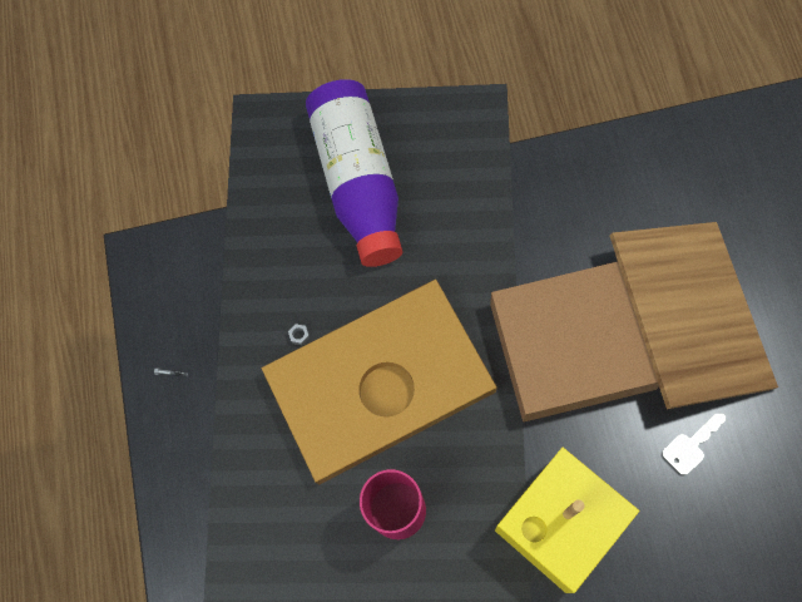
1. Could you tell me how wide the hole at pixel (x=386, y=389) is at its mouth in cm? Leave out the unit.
4
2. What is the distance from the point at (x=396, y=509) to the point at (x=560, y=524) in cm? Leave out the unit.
11
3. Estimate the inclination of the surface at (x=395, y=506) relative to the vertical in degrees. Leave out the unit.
90
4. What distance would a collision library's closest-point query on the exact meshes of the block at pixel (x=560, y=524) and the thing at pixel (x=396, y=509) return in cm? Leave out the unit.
5
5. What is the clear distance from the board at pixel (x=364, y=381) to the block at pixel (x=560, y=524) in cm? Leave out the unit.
6
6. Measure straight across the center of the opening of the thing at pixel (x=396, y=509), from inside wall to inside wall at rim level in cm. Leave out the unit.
3
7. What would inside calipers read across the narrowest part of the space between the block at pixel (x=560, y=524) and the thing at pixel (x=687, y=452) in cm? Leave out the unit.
5
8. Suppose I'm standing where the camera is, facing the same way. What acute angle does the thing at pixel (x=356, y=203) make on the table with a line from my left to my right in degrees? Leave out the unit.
74
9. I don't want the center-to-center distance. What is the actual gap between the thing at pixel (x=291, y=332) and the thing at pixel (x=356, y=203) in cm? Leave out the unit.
6
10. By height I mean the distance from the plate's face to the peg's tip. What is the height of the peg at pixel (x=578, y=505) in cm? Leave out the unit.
5
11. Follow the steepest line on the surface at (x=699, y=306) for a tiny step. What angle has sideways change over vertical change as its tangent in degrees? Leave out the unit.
70
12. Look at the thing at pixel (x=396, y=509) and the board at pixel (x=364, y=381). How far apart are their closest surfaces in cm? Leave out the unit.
2
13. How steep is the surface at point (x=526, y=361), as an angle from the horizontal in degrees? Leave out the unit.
0
